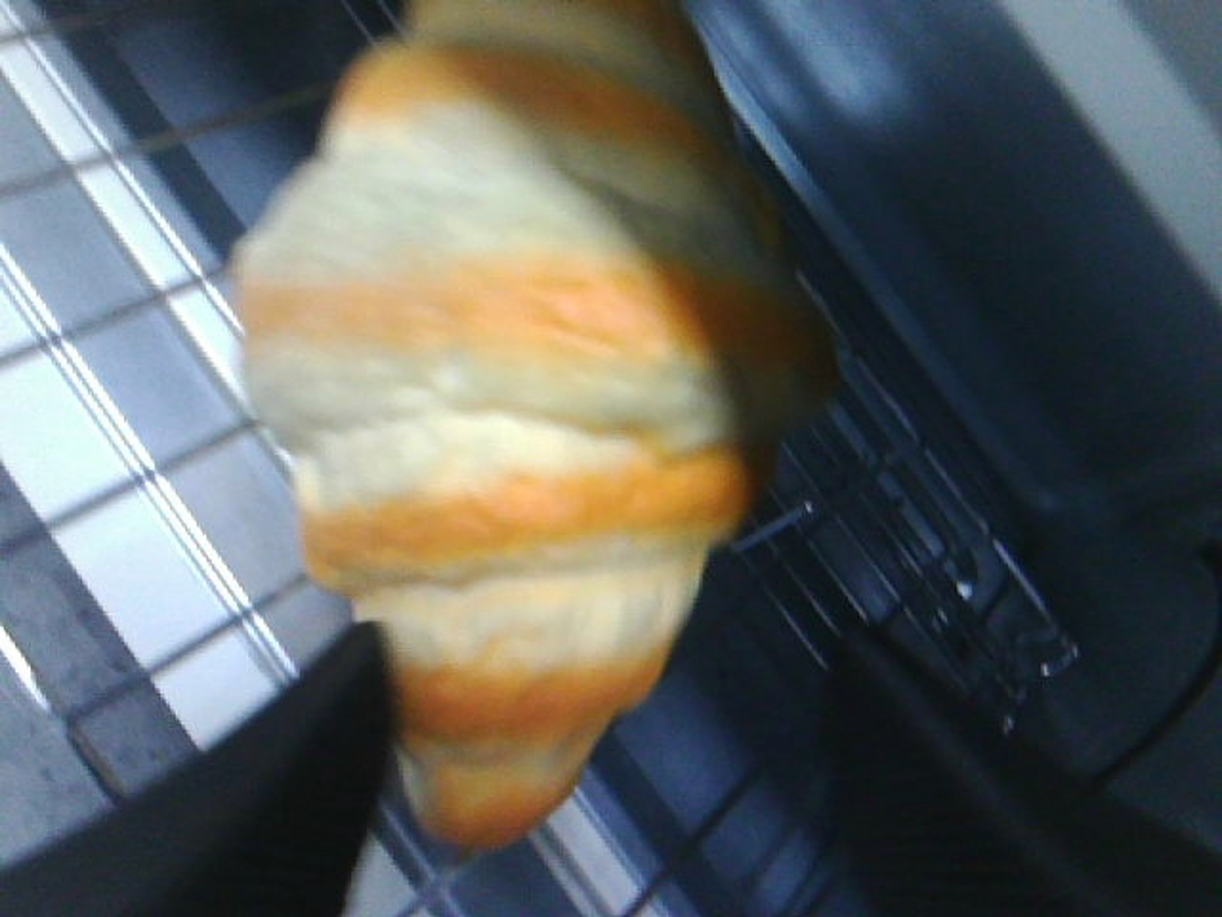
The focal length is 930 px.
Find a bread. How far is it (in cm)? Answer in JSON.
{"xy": [537, 348], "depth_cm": 11.6}
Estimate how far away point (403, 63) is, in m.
0.130
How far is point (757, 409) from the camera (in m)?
0.130
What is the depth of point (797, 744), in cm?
22.1
